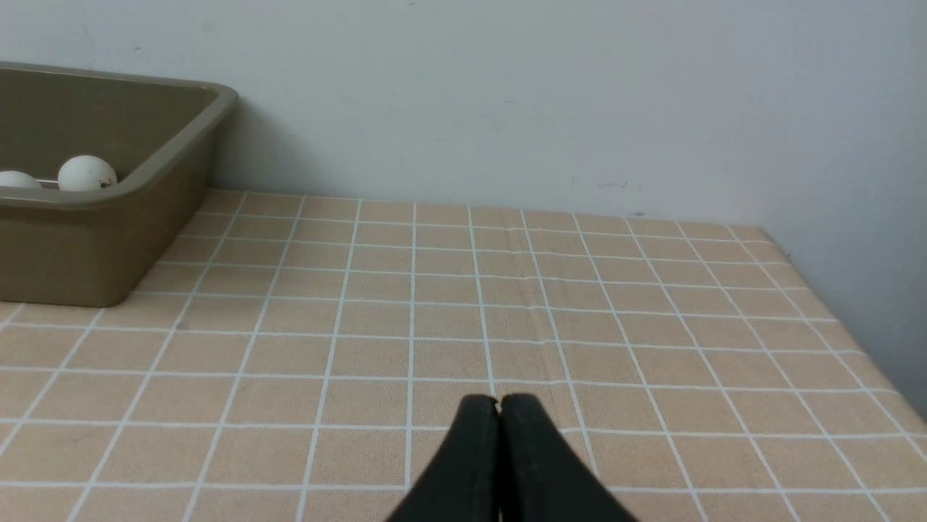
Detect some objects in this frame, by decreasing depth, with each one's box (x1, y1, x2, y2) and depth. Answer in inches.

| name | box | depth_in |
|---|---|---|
| white ball | [58, 155, 117, 191] | 19.2 |
| white ball | [0, 170, 42, 188] | 18.3 |
| brown plastic bin | [0, 62, 237, 307] | 14.7 |

